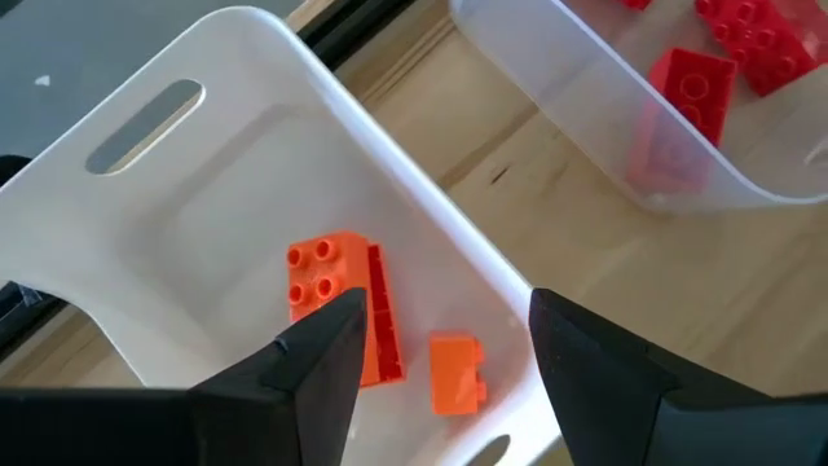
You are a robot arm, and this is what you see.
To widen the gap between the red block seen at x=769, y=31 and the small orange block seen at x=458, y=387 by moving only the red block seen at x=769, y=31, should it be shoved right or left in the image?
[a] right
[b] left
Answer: a
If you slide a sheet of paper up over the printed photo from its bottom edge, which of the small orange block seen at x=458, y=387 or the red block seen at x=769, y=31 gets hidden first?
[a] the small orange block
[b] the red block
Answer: a
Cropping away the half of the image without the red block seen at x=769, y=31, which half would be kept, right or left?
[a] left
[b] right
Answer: b
